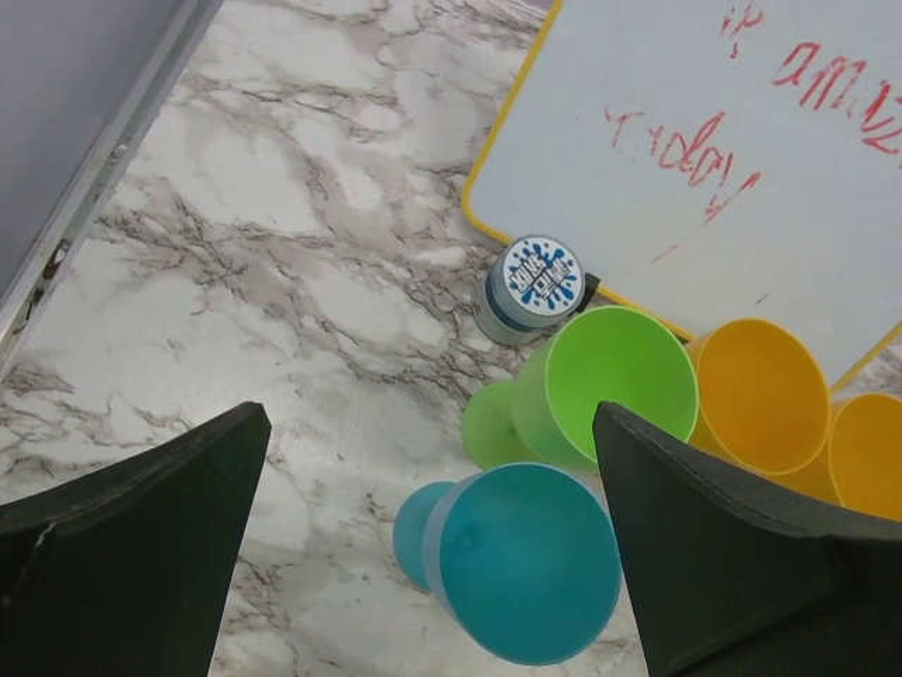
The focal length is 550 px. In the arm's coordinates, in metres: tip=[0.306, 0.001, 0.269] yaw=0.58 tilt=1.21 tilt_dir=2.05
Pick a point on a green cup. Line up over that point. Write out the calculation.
Green cup: at (612, 353)
Going straight down, the gripper lands at: (352, 484)
Error right in the picture ≈ 0.132 m
Error up in the picture ≈ 0.067 m
Picture right, in the arm's axes = (cos(yaw), sin(yaw)) = (cos(0.58), sin(0.58)) = (0.836, 0.548)
Picture up, in the arm's axes = (-sin(yaw), cos(yaw)) = (-0.548, 0.836)
Move = error right × picture right + error up × picture up = 0.132 × (0.836, 0.548) + 0.067 × (-0.548, 0.836) = (0.074, 0.128) m
Goal = tip + move = (0.306, 0.001) + (0.074, 0.128) = (0.380, 0.129) m
Length of the move = √(0.074² + 0.128²) = 0.148 m
Lined up before moving (within 0.02 m)? 0.148 ≥ 0.02, so no
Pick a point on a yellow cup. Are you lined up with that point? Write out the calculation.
Yellow cup: at (763, 387)
Going straight down, the gripper lands at: (352, 484)
Error right in the picture ≈ 0.229 m
Error up in the picture ≈ 0.052 m
Picture right, in the arm's axes = (cos(yaw), sin(yaw)) = (cos(0.58), sin(0.58)) = (0.836, 0.548)
Picture up, in the arm's axes = (-sin(yaw), cos(yaw)) = (-0.548, 0.836)
Move = error right × picture right + error up × picture up = 0.229 × (0.836, 0.548) + 0.052 × (-0.548, 0.836) = (0.163, 0.169) m
Goal = tip + move = (0.306, 0.001) + (0.163, 0.169) = (0.469, 0.170) m
Length of the move = √(0.163² + 0.169²) = 0.235 m
Lined up (within 0.02 m)? 0.235 ≥ 0.02, so no
